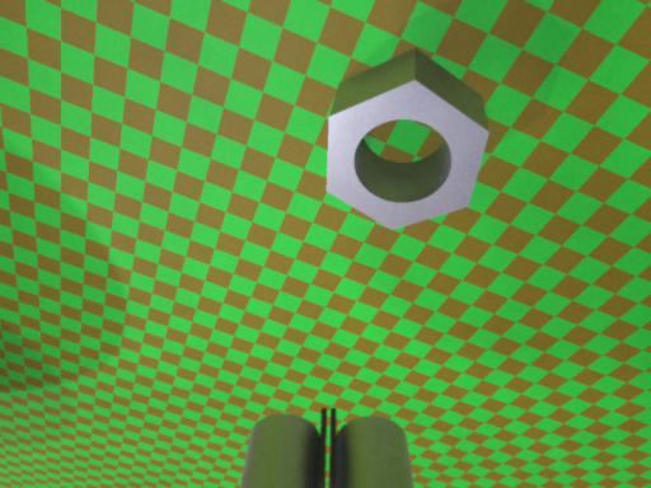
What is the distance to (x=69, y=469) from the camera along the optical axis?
0.352 meters

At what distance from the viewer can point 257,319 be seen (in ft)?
0.691

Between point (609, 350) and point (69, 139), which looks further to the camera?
point (609, 350)

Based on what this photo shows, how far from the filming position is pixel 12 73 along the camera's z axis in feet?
0.491

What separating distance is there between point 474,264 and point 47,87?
0.148 m

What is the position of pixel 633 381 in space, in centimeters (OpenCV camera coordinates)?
(12.5, 5.6, 20.2)

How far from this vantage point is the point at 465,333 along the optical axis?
197mm

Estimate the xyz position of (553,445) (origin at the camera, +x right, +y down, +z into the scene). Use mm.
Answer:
(110, 98, 242)

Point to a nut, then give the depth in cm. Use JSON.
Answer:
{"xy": [424, 178], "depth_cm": 14.1}

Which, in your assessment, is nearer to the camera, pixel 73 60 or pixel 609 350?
pixel 73 60

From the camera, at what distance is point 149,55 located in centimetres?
14.0

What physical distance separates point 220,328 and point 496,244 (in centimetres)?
12.1

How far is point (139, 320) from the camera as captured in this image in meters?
0.223

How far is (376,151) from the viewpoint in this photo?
0.150m

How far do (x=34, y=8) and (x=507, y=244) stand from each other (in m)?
0.156

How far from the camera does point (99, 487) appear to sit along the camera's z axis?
366mm

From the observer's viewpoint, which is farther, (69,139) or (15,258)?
(15,258)

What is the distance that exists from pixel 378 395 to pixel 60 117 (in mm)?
174
